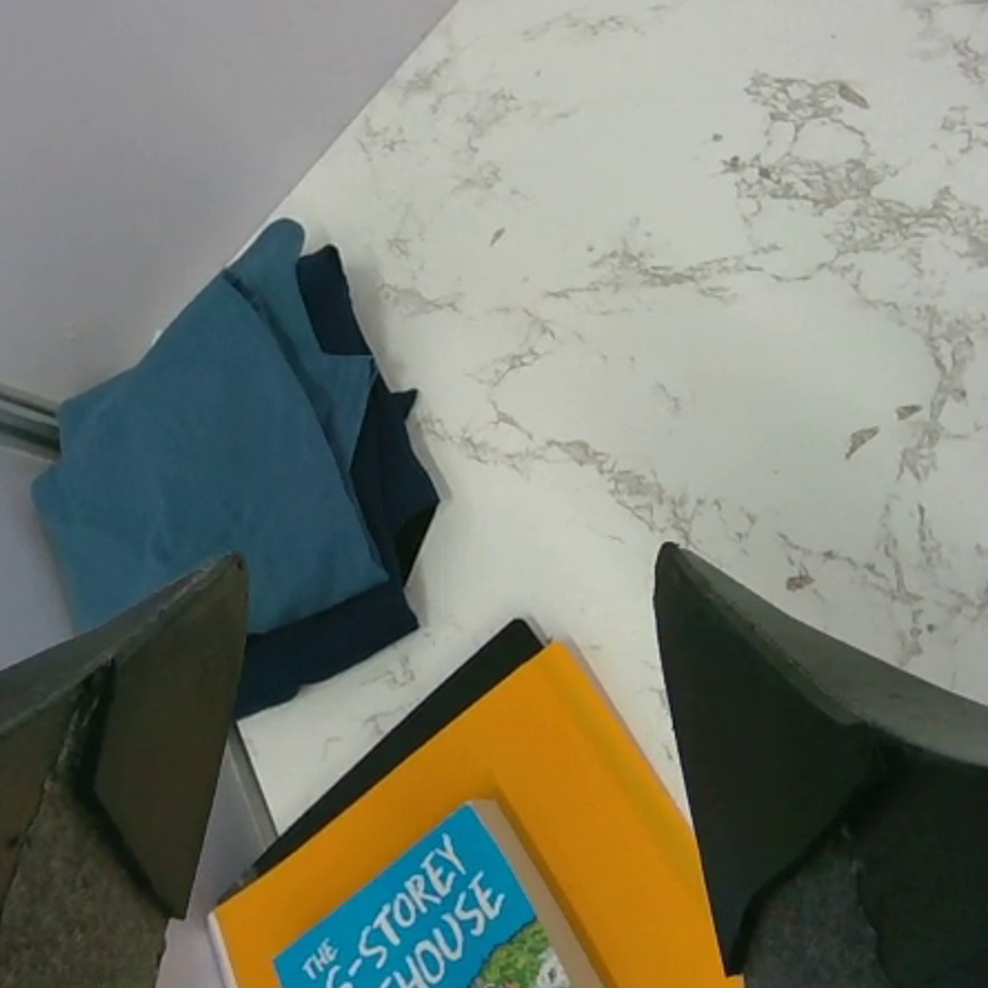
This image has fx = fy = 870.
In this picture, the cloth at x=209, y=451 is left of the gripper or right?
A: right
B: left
B
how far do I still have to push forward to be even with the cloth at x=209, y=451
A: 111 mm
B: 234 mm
B
